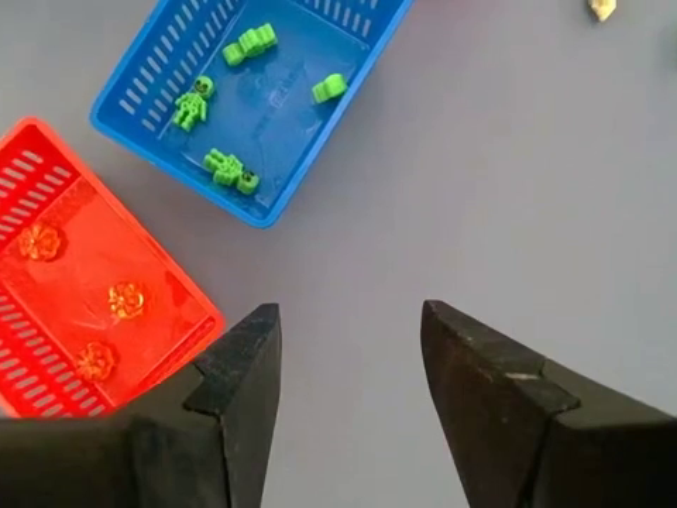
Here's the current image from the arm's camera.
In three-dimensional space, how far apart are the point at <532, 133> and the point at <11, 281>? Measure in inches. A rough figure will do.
Roughly 13 inches in a straight line.
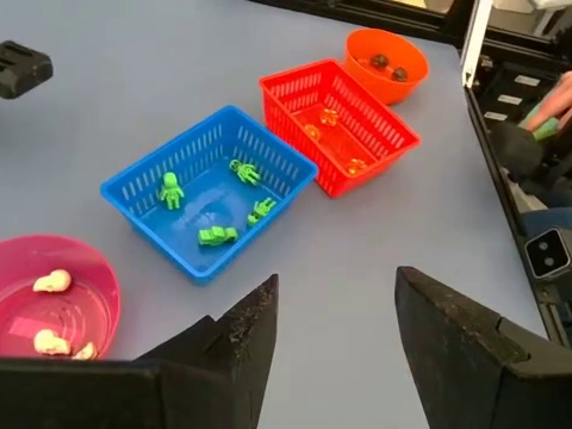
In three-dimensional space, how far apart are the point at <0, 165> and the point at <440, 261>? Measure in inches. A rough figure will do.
Roughly 17 inches in a straight line.
